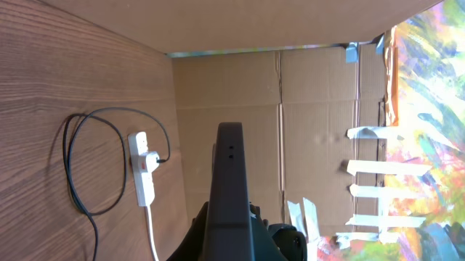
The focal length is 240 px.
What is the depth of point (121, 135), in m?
0.590
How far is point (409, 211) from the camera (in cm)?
99.9
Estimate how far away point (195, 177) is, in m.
1.056
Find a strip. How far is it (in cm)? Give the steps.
Position in the image: (359, 166)
Edges: (347, 167), (430, 168)
Size in pixels = sqrt((430 - 347)**2 + (168 - 167)**2) = 83 px
True size ~ 33.4 cm
Depth = focal length * true size / size in pixels = 240 * 33.4 / 83 = 96.6 cm
